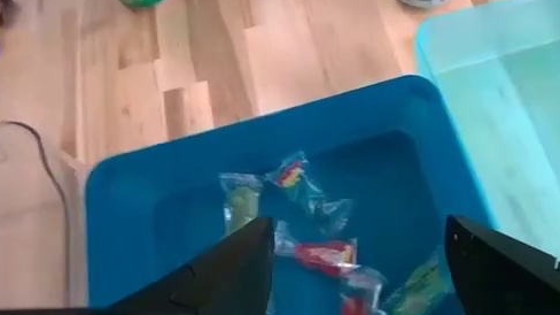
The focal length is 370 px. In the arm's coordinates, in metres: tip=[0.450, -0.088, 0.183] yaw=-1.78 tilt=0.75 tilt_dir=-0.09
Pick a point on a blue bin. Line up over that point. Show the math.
Blue bin: pixel (129, 191)
Going straight down, the gripper lands at: (370, 282)
Gap right in the image ~ -0.185 m
Gap up in the image ~ 0.066 m
Image right, in the arm's axes = (cos(yaw), sin(yaw)) = (cos(-1.78), sin(-1.78)) = (-0.208, -0.978)
Image up, in the arm's axes = (-sin(yaw), cos(yaw)) = (0.978, -0.208)
Move = gap right * image right + gap up * image up = -0.185 * (-0.208, -0.978) + 0.066 * (0.978, -0.208) = (0.103, 0.167) m
Goal = tip + move = (0.450, -0.088) + (0.103, 0.167) = (0.553, 0.079) m
Distance to move = sqrt(0.103**2 + 0.167**2) = 0.196 m
Lined up already (within 0.02 m)? 0.196 >= 0.02, so no
